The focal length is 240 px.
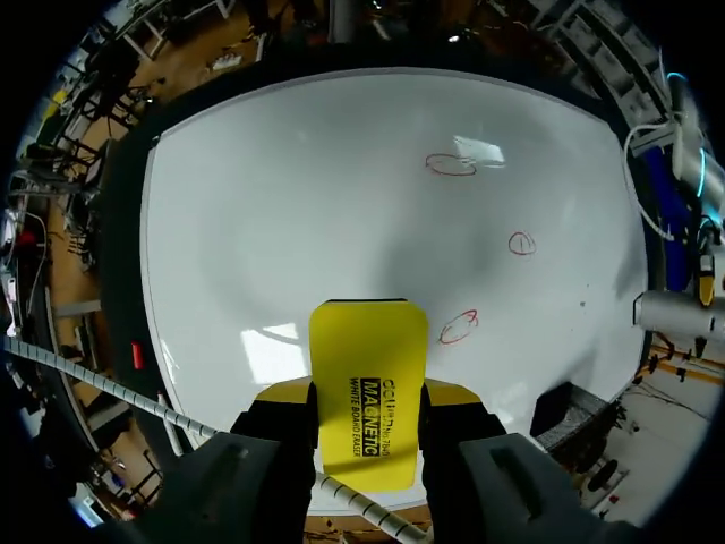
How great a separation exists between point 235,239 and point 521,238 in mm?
298

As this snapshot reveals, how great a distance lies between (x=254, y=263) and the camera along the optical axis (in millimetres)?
208

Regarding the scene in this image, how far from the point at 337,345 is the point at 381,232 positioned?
0.471 feet

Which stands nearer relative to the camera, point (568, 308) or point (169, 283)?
point (169, 283)

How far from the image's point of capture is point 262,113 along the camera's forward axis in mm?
206

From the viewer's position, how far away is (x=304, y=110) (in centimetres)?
20.8

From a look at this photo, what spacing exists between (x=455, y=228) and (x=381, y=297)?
98 millimetres

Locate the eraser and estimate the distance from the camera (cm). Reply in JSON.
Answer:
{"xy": [368, 397], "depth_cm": 8.5}

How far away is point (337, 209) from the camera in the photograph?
0.21 m

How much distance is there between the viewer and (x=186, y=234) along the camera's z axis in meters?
0.20

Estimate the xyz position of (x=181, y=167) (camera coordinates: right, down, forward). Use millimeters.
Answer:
(-229, -135, 202)

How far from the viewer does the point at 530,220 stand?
0.22m

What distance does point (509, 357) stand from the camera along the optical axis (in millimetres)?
221

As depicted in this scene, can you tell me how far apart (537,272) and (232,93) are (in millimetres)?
436

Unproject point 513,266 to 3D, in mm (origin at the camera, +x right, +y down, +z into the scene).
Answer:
(154, -11, 220)

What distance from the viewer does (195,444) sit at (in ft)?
0.67
